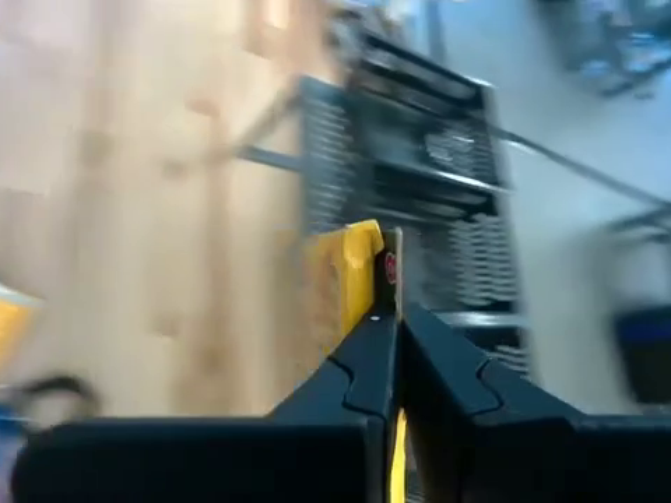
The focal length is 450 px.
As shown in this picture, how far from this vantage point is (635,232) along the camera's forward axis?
9.146ft

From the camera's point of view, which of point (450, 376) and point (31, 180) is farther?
point (31, 180)

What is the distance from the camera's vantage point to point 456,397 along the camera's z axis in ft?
0.215

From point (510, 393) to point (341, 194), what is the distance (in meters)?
0.299

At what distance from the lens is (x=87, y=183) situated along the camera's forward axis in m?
0.390

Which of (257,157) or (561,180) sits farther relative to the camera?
(561,180)

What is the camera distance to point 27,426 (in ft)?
1.069

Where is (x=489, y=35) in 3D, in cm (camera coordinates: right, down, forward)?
(87.4, -122.0, 252.8)

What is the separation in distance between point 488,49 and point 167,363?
2604mm

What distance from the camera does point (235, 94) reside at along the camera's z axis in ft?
1.623

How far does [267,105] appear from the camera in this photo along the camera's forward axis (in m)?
0.514

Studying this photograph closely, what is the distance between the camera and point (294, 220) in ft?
1.621

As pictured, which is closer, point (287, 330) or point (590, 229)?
point (287, 330)

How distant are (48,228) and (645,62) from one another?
3.934 meters

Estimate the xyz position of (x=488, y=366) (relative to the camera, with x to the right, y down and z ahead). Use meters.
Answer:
(0.025, 0.019, 0.073)

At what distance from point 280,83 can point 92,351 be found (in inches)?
13.52

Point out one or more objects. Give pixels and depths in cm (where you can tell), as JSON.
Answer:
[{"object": "wooden worktop", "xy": [126, 182], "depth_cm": 40.8}, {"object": "grey perforated metal stand", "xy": [414, 154]}, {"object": "yellow crayon box", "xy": [352, 280]}]

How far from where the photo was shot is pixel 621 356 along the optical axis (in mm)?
2383
